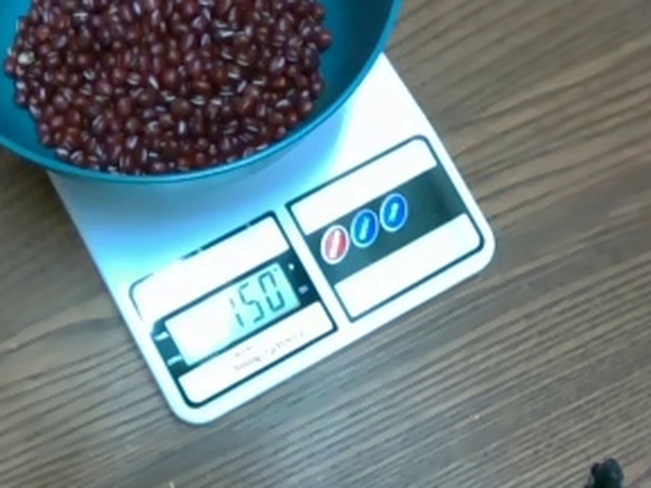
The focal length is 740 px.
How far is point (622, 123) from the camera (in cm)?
33.8
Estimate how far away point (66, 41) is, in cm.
28.7
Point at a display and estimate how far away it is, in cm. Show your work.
Position in the image: (254, 301)
Edge pixels: (177, 343), (291, 282)
Span in the image = sqrt((291 - 177)**2 + (343 - 282)**2) = 129 px
Real span ~ 5.2 cm
Depth = focal length * real span / span in the image = 740 * 5.2 / 129 = 29.8 cm
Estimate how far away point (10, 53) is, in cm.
28.9
